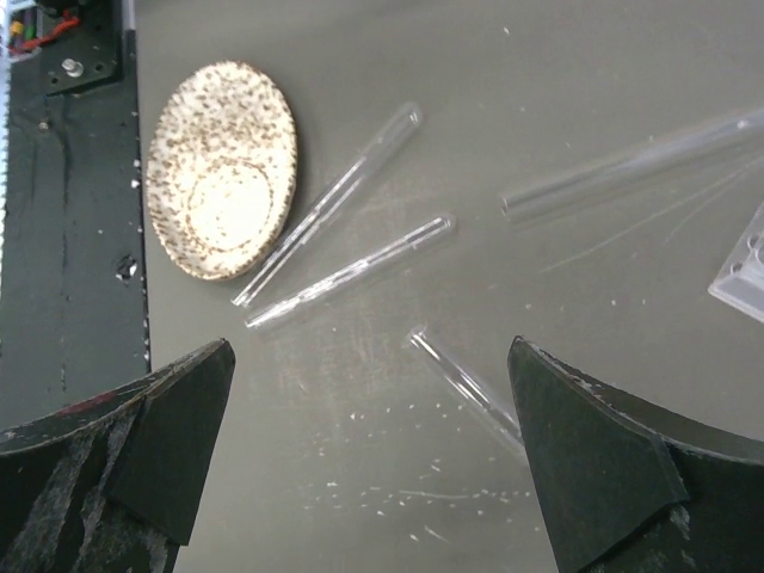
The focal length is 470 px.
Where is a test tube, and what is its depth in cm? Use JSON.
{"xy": [401, 125], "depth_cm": 32.2}
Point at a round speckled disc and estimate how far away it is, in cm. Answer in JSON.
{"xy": [221, 170], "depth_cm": 33.4}
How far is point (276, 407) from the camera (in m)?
0.293
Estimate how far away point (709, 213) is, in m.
0.273
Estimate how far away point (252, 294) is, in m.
0.313
